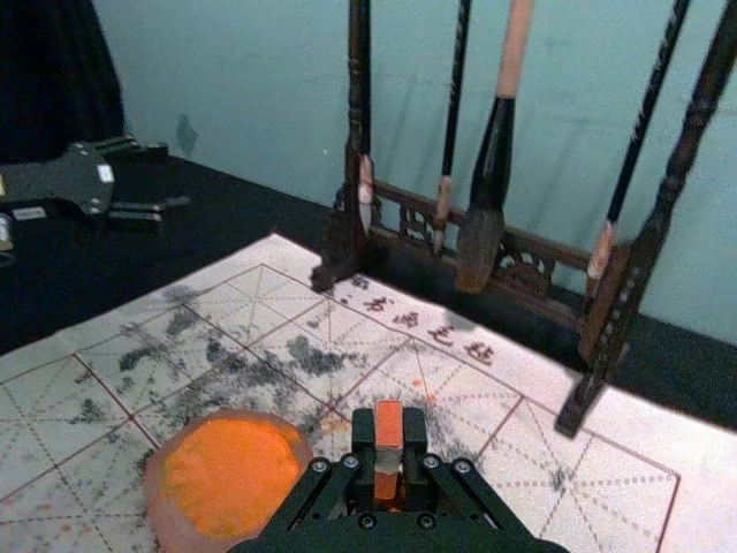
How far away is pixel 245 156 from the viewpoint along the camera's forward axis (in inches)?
27.49

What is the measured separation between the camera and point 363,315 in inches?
16.36

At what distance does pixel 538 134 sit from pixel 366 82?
0.169 metres

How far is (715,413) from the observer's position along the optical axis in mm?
314

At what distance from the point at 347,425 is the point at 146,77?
2.464ft

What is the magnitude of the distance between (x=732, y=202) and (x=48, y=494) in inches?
20.19

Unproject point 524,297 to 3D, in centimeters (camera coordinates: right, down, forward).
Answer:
(11.9, 1.6, 33.9)

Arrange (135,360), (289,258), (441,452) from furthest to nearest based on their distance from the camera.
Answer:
(289,258) → (135,360) → (441,452)

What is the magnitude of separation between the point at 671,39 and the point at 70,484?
1.340 feet

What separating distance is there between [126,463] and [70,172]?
0.220m

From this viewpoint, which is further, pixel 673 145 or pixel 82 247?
pixel 82 247

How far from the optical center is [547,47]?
384 mm

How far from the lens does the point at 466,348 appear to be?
372 millimetres

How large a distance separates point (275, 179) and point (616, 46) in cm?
46.3

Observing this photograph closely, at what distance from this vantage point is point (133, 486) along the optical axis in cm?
27.2

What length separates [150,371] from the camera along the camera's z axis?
13.93 inches

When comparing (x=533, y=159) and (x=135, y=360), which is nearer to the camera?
(x=135, y=360)

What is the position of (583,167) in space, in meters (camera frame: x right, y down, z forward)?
(0.194, -0.097, 0.403)

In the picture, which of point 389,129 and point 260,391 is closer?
point 260,391

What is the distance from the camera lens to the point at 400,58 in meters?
0.477

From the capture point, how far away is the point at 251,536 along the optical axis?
23.0 centimetres

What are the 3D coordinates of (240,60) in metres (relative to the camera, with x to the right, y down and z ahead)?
(-0.175, -0.302, 0.629)

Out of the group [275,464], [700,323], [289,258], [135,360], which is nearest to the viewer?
[275,464]
